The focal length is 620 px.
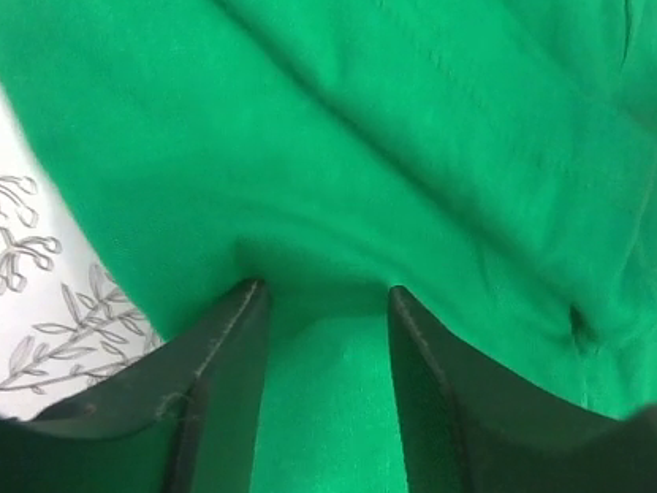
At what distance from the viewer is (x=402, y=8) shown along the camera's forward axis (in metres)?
0.142

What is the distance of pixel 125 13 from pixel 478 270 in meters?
0.108

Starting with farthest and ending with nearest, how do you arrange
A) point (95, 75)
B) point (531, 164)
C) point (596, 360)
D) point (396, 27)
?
point (596, 360)
point (531, 164)
point (396, 27)
point (95, 75)

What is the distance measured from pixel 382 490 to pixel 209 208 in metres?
0.093

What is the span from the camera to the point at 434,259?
161 mm

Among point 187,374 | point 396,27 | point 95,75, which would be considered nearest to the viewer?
point 187,374

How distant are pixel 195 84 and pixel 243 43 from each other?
0.014 meters

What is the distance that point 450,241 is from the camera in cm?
16.3

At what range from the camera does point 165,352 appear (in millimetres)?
100

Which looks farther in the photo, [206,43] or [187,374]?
[206,43]

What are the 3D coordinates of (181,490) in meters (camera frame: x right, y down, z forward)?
(-0.017, 0.029, 0.074)

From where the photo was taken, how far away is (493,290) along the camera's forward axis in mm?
172

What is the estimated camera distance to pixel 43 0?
0.377 feet

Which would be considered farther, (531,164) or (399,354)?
(531,164)

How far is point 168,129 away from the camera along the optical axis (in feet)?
0.421

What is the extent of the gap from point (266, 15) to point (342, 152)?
1.39 inches

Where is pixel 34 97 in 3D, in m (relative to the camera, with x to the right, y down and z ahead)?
(-0.058, -0.029, 0.120)

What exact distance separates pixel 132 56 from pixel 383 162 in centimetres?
6.3

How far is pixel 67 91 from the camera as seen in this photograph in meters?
0.121

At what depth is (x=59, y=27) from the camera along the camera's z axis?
0.117 meters

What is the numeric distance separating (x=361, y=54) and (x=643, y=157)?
0.316 feet

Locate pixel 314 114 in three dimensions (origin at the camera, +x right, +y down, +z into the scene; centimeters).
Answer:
(-0.3, -3.0, 14.1)

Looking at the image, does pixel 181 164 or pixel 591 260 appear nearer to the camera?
pixel 181 164
